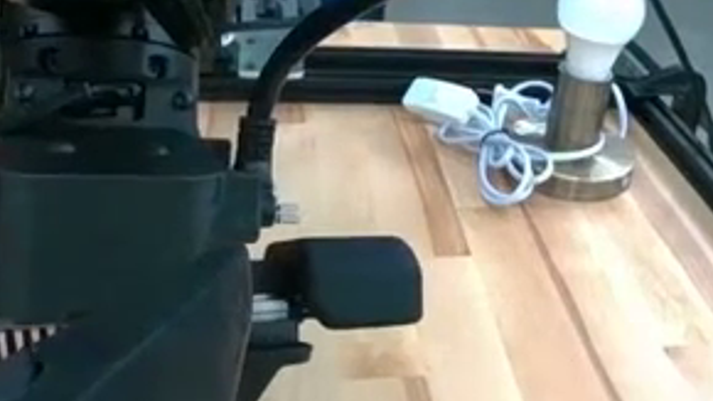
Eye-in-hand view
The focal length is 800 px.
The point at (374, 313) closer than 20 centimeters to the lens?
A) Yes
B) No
B
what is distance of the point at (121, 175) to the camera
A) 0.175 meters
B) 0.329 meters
A
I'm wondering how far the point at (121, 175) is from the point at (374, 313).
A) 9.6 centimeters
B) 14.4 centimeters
A
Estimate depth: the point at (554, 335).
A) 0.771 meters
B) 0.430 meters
B
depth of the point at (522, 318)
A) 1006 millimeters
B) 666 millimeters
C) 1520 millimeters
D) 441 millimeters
D
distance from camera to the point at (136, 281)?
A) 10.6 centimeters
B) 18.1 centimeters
B
